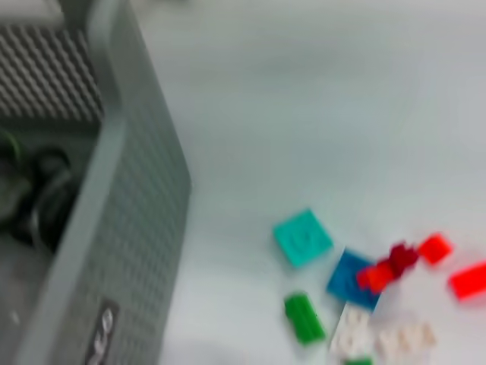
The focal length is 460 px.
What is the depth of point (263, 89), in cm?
39.6
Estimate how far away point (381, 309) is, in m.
0.297
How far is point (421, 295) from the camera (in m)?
0.298
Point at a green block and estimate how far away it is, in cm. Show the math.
Location: (301, 315)
Opposite edges: (293, 324), (315, 313)
Size in the image = sqrt((315 - 293)**2 + (324 - 313)**2) = 25 px
Real size ~ 1.6 cm
Depth = focal length * real size / size in the image = 460 * 1.6 / 25 = 29.4 cm
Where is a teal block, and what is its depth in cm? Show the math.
Location: (302, 239)
Opposite edges: (290, 218), (314, 257)
Size in the image = sqrt((314 - 290)**2 + (257 - 218)**2) = 46 px
Real size ~ 3.2 cm
Depth = focal length * real size / size in the image = 460 * 3.2 / 46 = 32.0 cm
